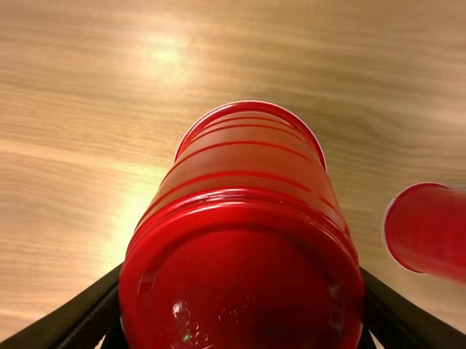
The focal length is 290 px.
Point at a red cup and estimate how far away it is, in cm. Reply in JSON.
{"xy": [424, 222], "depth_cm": 25.0}
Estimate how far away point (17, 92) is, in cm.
27.5
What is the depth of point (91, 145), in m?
0.280
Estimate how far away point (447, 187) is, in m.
0.297
